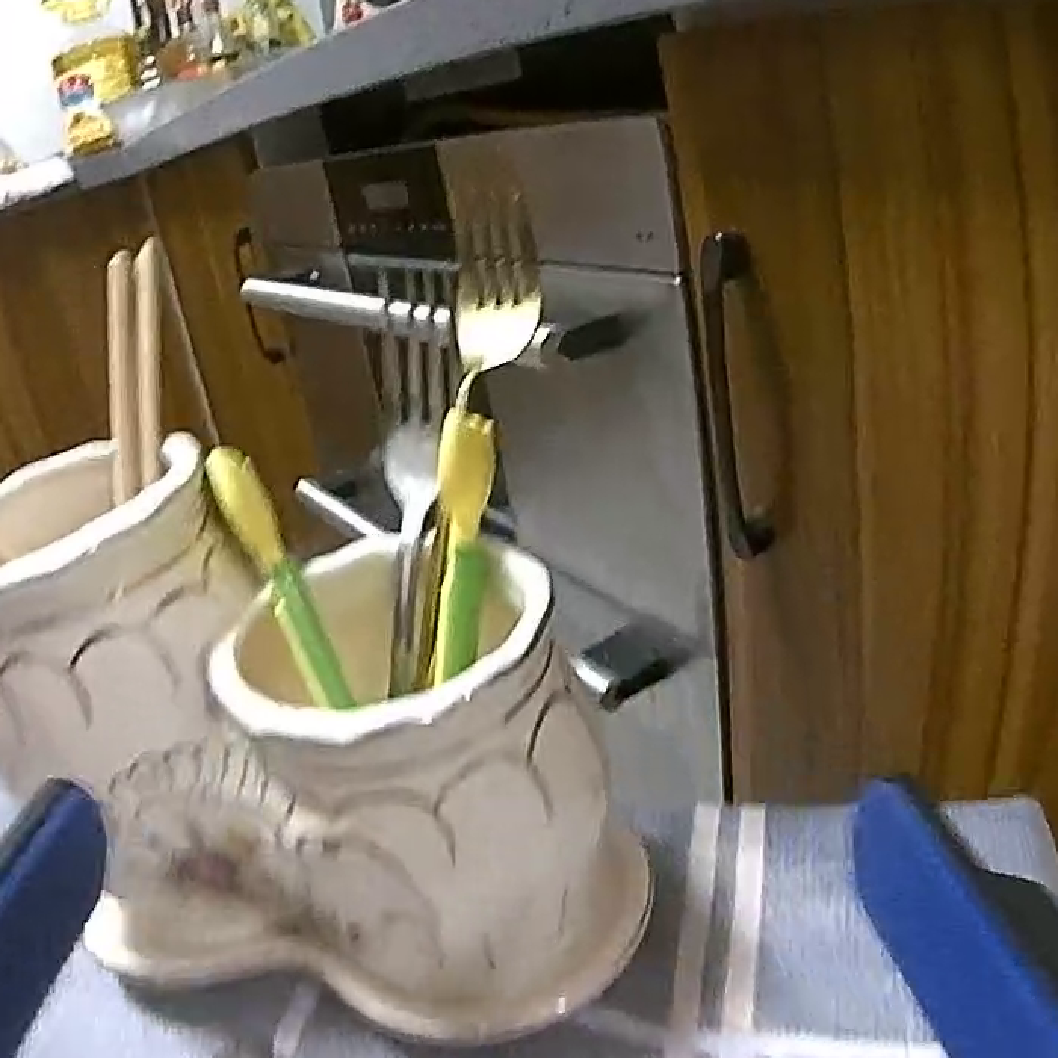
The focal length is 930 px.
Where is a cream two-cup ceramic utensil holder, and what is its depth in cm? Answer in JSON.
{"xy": [434, 854], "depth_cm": 18.9}
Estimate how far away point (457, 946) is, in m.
0.201
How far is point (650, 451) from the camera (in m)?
0.486
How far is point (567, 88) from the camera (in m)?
0.538
